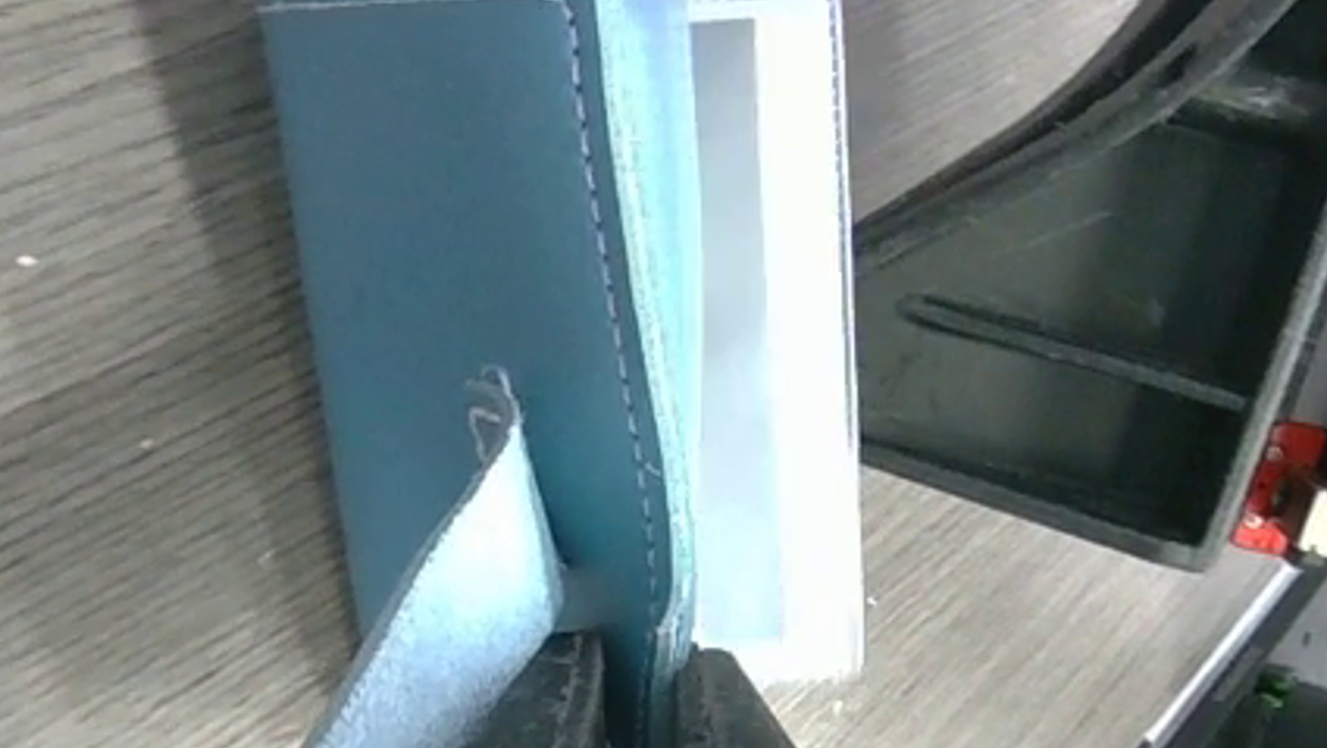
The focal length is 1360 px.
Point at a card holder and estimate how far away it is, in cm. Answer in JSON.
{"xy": [558, 107], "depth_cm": 12.5}
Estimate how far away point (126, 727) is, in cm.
17.0
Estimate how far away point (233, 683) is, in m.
0.180
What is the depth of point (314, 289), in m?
0.162
